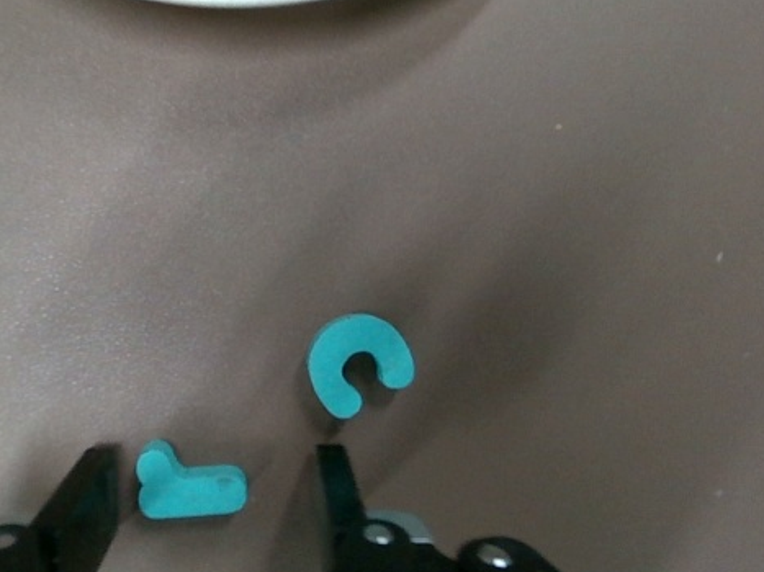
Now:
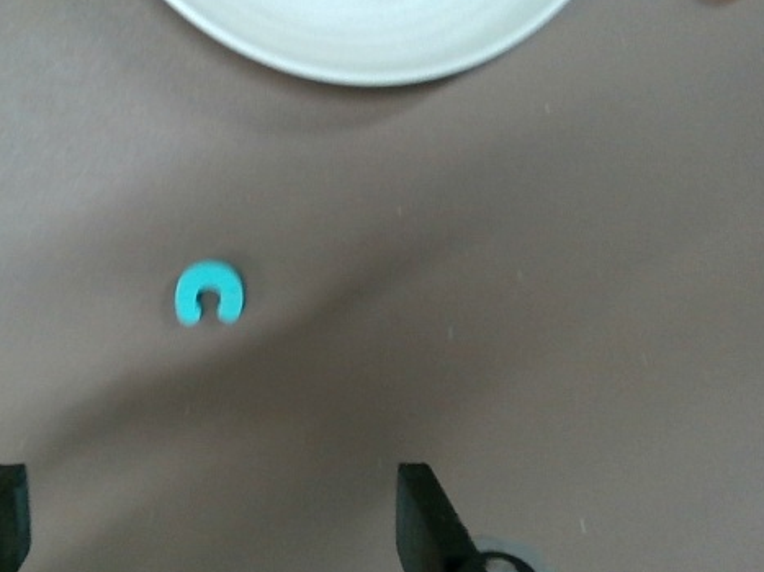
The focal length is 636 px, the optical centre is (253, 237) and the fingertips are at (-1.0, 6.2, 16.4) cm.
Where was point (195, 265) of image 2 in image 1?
[322, 333]
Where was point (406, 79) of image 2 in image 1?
out of view
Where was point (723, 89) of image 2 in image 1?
out of view
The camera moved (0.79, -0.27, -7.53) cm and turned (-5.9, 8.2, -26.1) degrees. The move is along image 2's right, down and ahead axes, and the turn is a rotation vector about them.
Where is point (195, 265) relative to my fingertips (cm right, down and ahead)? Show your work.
Match in image 1: (322, 333)
Lens distortion: small
With the camera's turn undone = (322, 333) rotated by (5.9, -8.2, 26.1) degrees = (199, 269)
Shift in x = 199 − 195 = 4 px, too small to triangulate
Depth by eye ≈ 23.4 cm
Right of the camera = (x − centre x) × depth ÷ focal length = (195 − 253) × 23.4 ÷ 636 = -2.1 cm
Down from the camera = (y − centre y) × depth ÷ focal length = (265 − 237) × 23.4 ÷ 636 = 1.0 cm
Offset = (right, down, depth) − fingertips = (-2.1, 1.0, 23.4) − (-1.0, 6.2, 16.4) = (-1.1, -5.2, 7.0) cm
Is that point where the fingertips would close? no
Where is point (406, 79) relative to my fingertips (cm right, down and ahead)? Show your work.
Match in image 1: out of view, so can't triangulate
Depth by eye ≈ 21.4 cm
Right of the camera = (x − centre x) × depth ÷ focal length = (406 − 253) × 21.4 ÷ 636 = 5.1 cm
Down from the camera = (y − centre y) × depth ÷ focal length = (79 − 237) × 21.4 ÷ 636 = -5.3 cm
Offset = (right, down, depth) − fingertips = (5.1, -5.3, 21.4) − (-1.0, 6.2, 16.4) = (6.1, -11.5, 5.0) cm
Is that point where the fingertips would close? no
